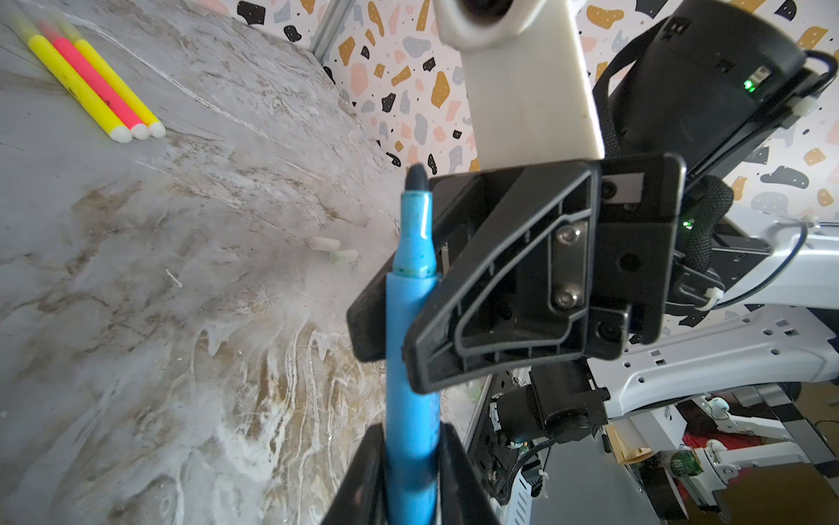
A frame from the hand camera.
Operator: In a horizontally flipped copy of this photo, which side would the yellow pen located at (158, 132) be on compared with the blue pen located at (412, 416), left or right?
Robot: right
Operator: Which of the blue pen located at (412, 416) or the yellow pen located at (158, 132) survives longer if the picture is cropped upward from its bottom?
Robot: the yellow pen
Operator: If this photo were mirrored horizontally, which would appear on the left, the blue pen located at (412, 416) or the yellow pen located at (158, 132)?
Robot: the blue pen
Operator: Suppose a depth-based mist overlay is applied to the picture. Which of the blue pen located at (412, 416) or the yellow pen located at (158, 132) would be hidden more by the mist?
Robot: the yellow pen
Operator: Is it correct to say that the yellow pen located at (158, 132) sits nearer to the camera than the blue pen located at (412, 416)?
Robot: no
